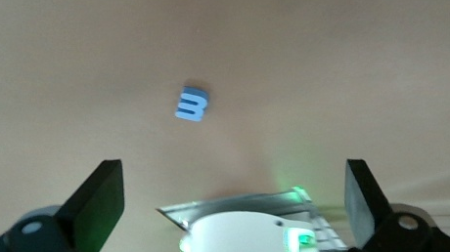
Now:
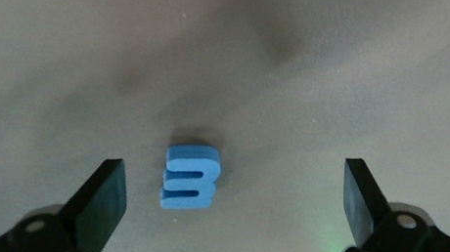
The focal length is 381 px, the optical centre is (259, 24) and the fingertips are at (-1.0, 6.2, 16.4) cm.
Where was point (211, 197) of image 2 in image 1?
[201, 116]
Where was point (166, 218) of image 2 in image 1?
[176, 121]
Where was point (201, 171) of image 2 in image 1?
[197, 102]
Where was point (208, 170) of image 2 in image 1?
[200, 102]
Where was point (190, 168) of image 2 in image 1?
[192, 99]
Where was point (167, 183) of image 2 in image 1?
[180, 104]
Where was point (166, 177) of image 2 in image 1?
[180, 101]
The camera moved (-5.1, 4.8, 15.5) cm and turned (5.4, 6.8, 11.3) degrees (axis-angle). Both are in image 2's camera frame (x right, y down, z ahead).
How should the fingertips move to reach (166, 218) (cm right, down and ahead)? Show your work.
In image 1: (176, 121)
Lens distortion: small
Corrected for the turn = (176, 121) rotated by (-5.4, -6.8, -11.3) degrees = (150, 184)
Shift in y = 184 - 218 = -34 px
Pixels from centre = 184 - 24 = 160 px
Depth = (focal length · move down - pixels from centre · move ahead) / shift = (381 · 4.8 - 160 · 15.5) / (-34) = (1828.8 - 2480) / (-34) = -651.2 / (-34) = 19.2 cm
Right of the camera = (x - centre x) · depth / focal length = (166 - 259) · 19.2 / 381 = -4.7 cm
Down from the camera = (y - centre y) · depth / focal length = (218 - 24) · 19.2 / 381 = 9.8 cm
From the fingertips = (right, down, depth) - fingertips = (-4.7, 9.8, 19.2) - (-1.0, 6.2, 16.4) = (-3.7, 3.6, 2.8) cm
Between the fingers? no
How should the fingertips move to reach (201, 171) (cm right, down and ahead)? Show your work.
In image 1: (197, 102)
Lens distortion: small, but the shift is too small to rely on once the turn is undone
Estimated depth ≈ 16.5 cm
Right of the camera = (x - centre x) · depth / focal length = (201 - 259) · 16.5 / 381 = -2.5 cm
Down from the camera = (y - centre y) · depth / focal length = (171 - 24) · 16.5 / 381 = 6.4 cm
From the fingertips = (right, down, depth) - fingertips = (-2.5, 6.4, 16.5) - (-1.0, 6.2, 16.4) = (-1.5, 0.2, 0.1) cm
Between the fingers? yes
